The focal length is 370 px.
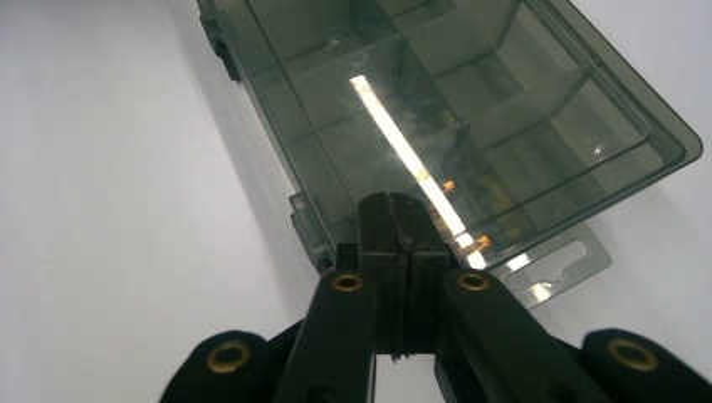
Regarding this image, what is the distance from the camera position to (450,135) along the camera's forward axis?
0.451ft

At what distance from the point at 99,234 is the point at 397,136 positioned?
0.15 meters

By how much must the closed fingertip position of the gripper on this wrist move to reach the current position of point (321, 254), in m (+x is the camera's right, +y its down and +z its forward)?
(-0.020, 0.011, 0.006)

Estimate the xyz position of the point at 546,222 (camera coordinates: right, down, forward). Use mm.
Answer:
(65, 7, 124)

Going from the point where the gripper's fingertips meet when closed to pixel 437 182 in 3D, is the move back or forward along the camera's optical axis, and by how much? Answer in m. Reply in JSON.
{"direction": "forward", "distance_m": 0.021}

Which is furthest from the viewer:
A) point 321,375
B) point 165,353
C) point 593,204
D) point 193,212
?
point 193,212

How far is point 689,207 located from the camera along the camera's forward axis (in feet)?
0.55

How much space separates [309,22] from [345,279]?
0.500 feet

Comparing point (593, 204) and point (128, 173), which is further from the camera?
point (128, 173)

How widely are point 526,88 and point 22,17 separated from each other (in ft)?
0.97

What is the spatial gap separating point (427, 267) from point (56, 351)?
0.17m

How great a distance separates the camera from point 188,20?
0.21 metres

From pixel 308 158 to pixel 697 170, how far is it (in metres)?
0.19

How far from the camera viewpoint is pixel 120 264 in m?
0.17

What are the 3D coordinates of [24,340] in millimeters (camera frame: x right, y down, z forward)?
(-143, 60, 157)

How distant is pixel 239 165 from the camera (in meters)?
0.18

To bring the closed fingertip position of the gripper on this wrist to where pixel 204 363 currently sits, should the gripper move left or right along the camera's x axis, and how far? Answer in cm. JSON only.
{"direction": "left", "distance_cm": 3.2}

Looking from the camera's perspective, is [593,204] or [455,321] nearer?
[455,321]

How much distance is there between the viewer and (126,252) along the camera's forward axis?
0.17 meters

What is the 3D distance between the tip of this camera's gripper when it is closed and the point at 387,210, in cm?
1.6

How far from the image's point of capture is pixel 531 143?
17.6 centimetres

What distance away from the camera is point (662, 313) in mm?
154

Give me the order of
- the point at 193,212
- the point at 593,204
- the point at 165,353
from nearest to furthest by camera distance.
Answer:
1. the point at 593,204
2. the point at 165,353
3. the point at 193,212

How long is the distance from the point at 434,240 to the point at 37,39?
0.26 m

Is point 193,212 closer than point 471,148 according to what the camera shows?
No

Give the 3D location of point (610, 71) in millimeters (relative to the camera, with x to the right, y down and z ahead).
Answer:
(99, -51, 141)

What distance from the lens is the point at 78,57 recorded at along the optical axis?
0.681ft
